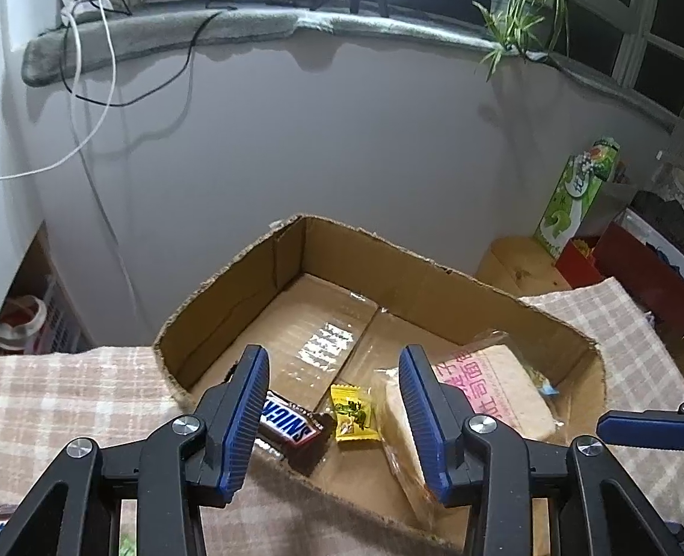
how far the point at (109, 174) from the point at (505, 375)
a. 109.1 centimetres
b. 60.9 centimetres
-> b
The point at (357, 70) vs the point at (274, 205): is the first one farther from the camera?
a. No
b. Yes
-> a
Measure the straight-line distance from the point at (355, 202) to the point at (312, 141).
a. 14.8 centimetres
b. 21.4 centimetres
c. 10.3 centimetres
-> a
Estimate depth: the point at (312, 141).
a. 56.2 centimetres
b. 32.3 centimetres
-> a
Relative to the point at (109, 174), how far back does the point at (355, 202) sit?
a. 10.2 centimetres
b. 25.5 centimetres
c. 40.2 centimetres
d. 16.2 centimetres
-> d
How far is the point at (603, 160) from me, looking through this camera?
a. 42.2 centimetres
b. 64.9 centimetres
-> b
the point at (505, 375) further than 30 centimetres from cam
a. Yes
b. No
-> b
